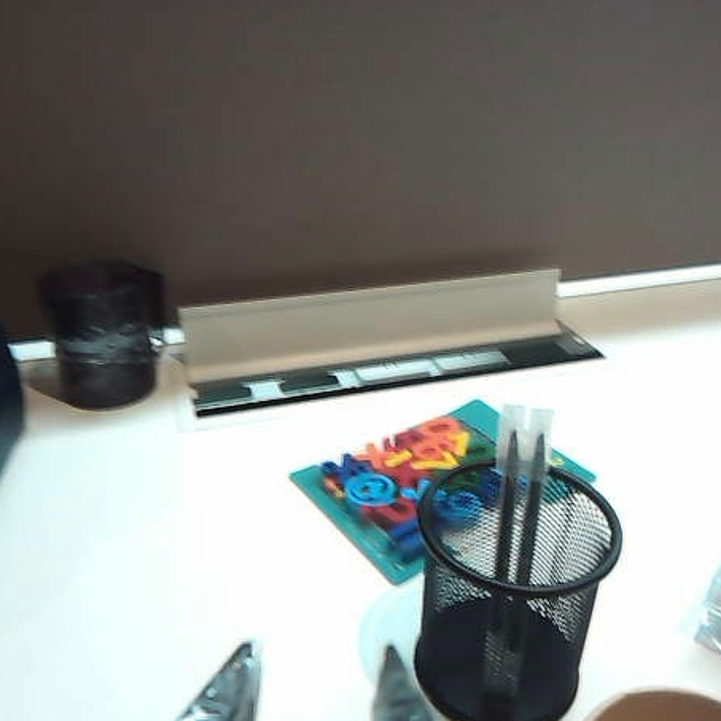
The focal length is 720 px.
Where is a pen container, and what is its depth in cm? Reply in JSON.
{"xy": [510, 584], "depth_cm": 28.9}
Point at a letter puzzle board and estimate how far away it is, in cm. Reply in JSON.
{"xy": [368, 492], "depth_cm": 47.5}
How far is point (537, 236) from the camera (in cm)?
73.3
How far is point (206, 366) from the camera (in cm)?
64.3
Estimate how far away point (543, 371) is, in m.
0.65
